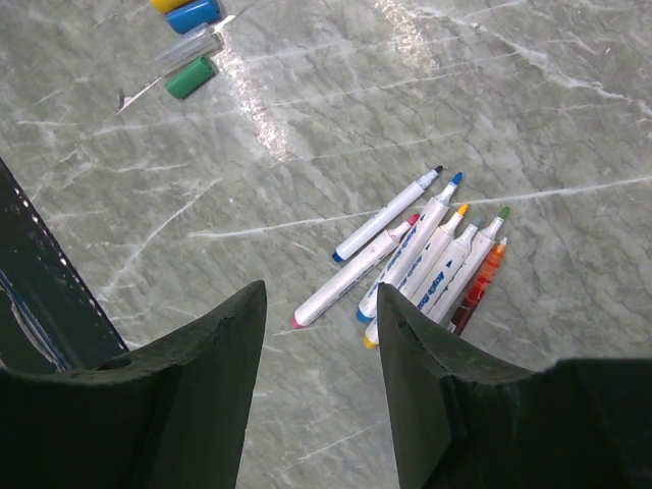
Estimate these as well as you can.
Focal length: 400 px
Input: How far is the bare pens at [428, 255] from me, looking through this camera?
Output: Depth: 243 millimetres.
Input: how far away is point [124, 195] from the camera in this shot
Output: It's roughly 288 millimetres from the lens.
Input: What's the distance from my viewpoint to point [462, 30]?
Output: The depth is 221 millimetres.
